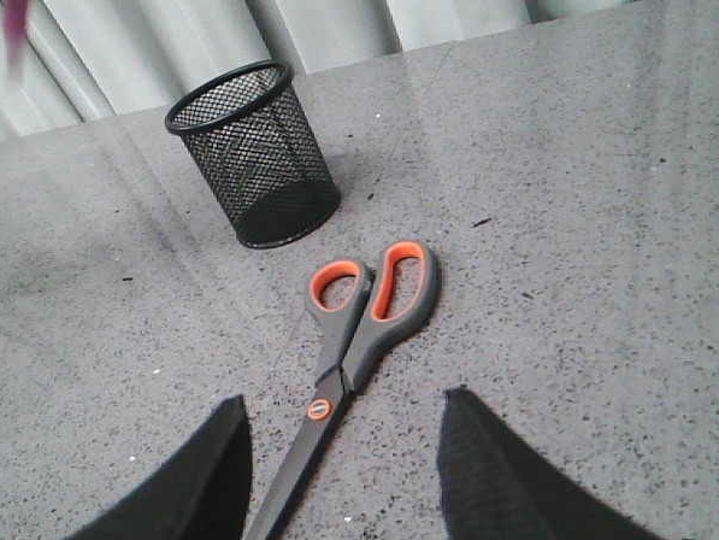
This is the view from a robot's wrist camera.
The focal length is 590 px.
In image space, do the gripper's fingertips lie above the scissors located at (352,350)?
no
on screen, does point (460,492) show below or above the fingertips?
below
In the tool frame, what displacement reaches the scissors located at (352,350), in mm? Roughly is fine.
3 mm right / 64 mm down / 158 mm forward
